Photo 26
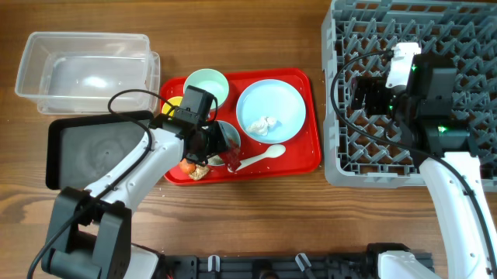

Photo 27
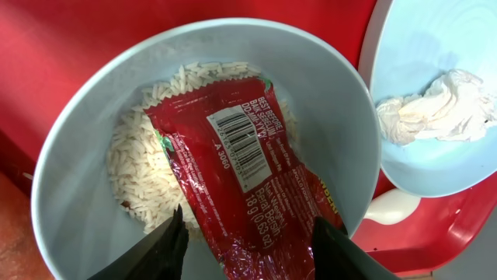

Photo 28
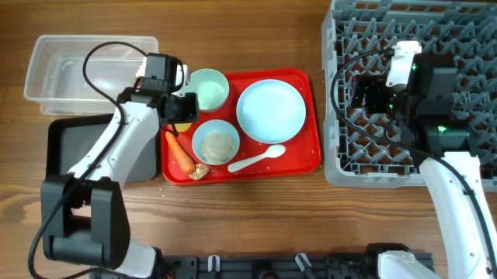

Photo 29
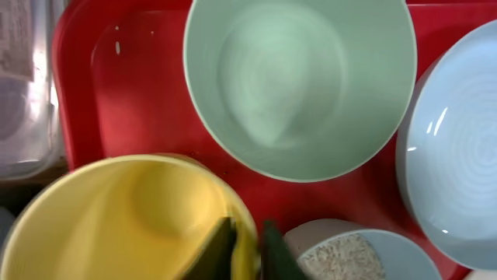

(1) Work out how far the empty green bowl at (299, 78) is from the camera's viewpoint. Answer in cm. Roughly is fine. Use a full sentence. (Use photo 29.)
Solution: The depth of the empty green bowl at (299, 78) is 17 cm.
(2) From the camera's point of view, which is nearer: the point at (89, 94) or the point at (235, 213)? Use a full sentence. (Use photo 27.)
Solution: Of the two, the point at (89, 94) and the point at (235, 213), the one nearest the camera is the point at (89, 94).
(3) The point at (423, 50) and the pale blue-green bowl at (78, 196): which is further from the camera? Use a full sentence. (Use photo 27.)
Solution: Of the two, the point at (423, 50) and the pale blue-green bowl at (78, 196), the farther is the point at (423, 50).
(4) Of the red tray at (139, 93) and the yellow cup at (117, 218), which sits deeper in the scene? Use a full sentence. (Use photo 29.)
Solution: Of the red tray at (139, 93) and the yellow cup at (117, 218), the one farther from the camera is the red tray.
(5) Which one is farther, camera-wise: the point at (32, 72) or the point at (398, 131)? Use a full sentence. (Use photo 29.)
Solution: Between the point at (32, 72) and the point at (398, 131), the more distant from the lens is the point at (398, 131).
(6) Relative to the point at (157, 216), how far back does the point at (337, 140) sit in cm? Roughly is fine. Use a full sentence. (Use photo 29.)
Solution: The point at (337, 140) sits deeper in the scene than the point at (157, 216), by 4 cm.
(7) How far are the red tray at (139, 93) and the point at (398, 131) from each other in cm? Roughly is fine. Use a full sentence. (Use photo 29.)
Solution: Between the red tray at (139, 93) and the point at (398, 131), the distance is 18 cm.
